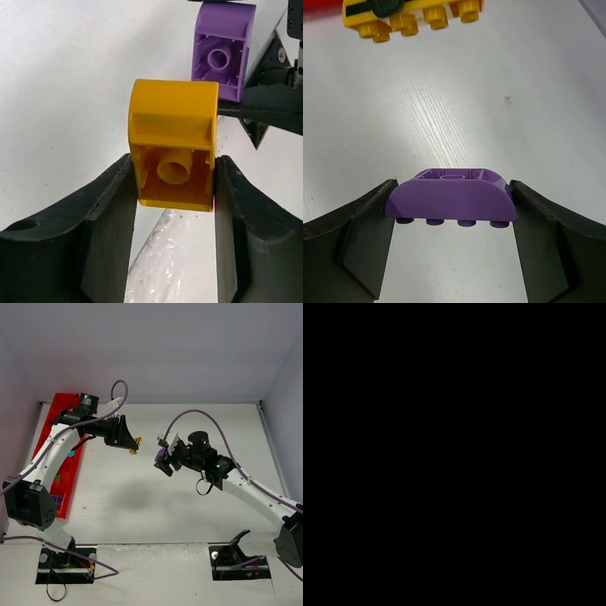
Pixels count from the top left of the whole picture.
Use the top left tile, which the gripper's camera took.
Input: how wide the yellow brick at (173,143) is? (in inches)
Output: Approximately 1.2 inches.
